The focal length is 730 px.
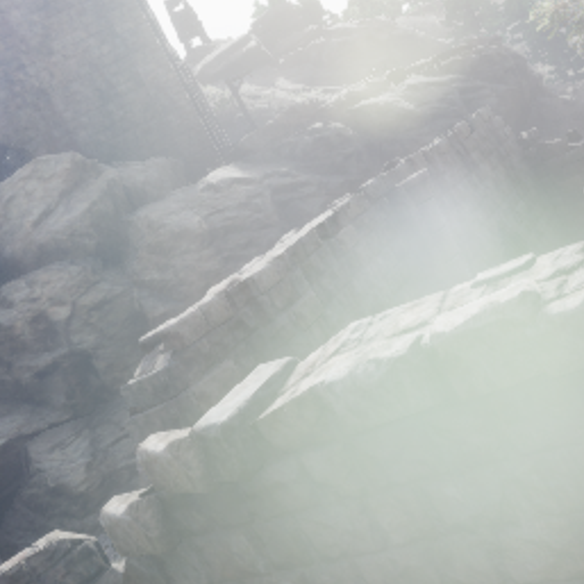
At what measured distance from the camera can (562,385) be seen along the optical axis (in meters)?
3.82

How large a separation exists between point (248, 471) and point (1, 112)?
99.1 feet

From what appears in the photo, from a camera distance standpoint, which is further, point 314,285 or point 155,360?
point 314,285

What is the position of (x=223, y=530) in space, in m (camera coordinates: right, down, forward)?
(-0.42, 1.59, 5.65)

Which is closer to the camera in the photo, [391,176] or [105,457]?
[391,176]

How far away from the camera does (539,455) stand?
4.07 metres

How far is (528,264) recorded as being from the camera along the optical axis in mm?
4158

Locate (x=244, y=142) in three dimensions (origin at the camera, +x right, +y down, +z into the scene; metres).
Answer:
(-1.78, -5.90, 28.13)

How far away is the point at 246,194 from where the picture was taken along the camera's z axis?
25.6 m

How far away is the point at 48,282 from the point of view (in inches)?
942

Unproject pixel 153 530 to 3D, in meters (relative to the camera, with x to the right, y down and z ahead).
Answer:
(-0.92, 1.60, 5.79)

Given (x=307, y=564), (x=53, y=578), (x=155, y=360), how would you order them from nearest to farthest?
(x=307, y=564)
(x=53, y=578)
(x=155, y=360)

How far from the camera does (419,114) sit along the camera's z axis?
28801 millimetres

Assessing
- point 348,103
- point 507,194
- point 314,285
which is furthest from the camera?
point 348,103

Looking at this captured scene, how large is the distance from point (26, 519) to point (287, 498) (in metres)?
19.6

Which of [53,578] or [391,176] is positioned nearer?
[53,578]

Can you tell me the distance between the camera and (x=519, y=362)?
12.5ft

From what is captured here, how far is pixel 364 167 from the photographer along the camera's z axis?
92.7 ft

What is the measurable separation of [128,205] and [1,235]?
4.67 meters

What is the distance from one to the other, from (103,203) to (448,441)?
22899mm

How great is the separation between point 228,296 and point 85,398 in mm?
14133

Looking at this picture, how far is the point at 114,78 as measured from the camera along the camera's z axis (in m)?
31.3

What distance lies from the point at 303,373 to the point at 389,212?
10082 millimetres
